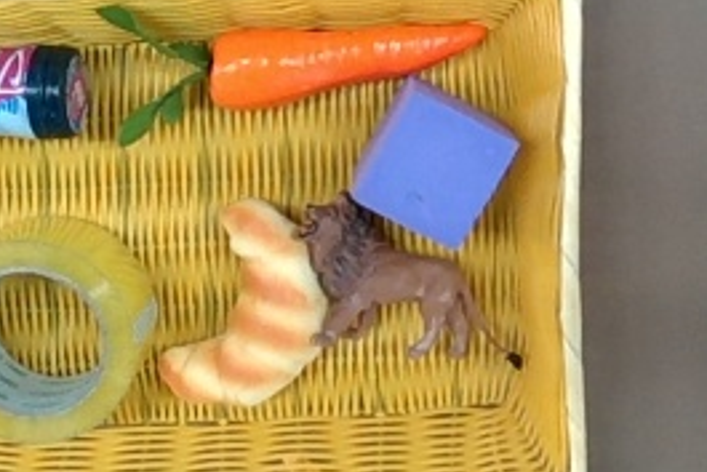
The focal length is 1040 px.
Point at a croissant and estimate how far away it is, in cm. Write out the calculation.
Pixel: (260, 353)
Opposite edges: (221, 400), (295, 226)
Span in pixels = sqrt((295 - 221)^2 + (400 - 226)^2) = 189 px
Actual span: about 10.3 cm
Depth = focal length * actual span / span in pixels = 1040 * 10.3 / 189 = 56.7 cm
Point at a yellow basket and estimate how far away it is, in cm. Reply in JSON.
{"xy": [385, 438], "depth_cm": 56.9}
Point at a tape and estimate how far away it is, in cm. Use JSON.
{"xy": [17, 404], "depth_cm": 54.8}
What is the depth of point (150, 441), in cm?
58.2
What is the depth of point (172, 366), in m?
0.561
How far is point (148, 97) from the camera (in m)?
0.553
